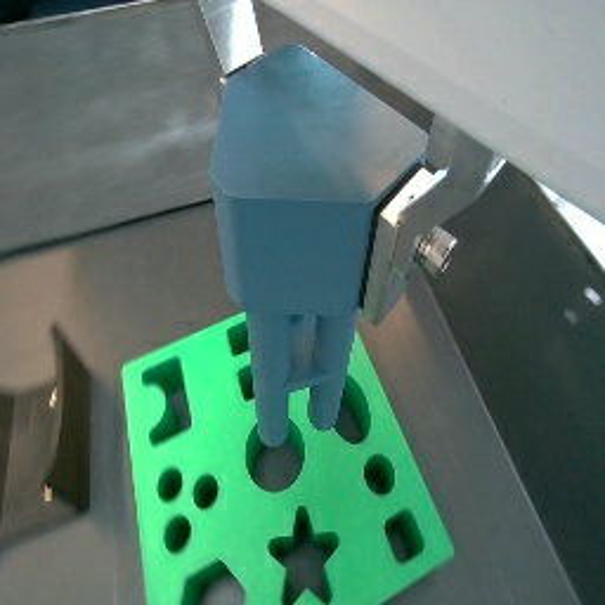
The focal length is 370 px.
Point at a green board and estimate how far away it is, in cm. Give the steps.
Location: (216, 504)
Endpoints: (135, 479), (408, 448)
Size in the image = √((408 - 135)² + (479 - 448)²) = 275 px
Real size ≈ 23.7 cm
Depth = focal length × real size / size in the image = 370 × 23.7 / 275 = 31.9 cm
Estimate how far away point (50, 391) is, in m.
0.399
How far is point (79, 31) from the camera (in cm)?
48.3
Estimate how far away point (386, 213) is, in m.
0.109
